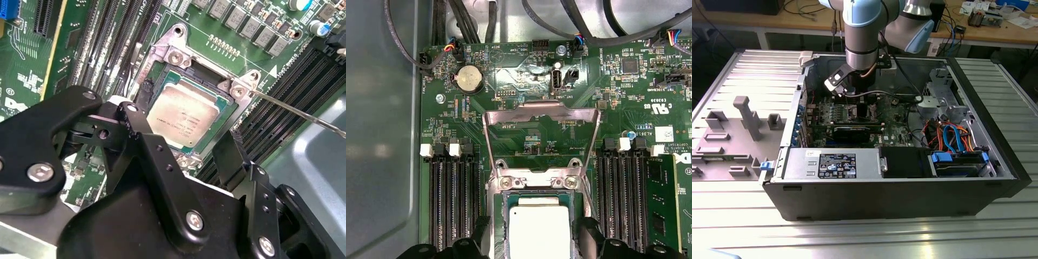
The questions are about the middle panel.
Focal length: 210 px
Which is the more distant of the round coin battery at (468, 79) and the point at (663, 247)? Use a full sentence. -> Depth comparison of the round coin battery at (468, 79) and the point at (663, 247): the farther is the round coin battery at (468, 79).
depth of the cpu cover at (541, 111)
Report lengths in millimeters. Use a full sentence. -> The depth of the cpu cover at (541, 111) is 162 millimeters.
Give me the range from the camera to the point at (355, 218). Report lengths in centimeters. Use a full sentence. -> The distance between the lens and the point at (355, 218) is 10.6 centimeters.
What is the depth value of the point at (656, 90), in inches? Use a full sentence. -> From where the picture was taken, the point at (656, 90) is about 6.3 inches away.
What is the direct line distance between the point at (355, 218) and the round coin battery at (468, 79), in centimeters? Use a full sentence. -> Going straight from the point at (355, 218) to the round coin battery at (468, 79) covers 10.9 centimeters.
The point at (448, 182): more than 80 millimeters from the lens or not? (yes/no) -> yes
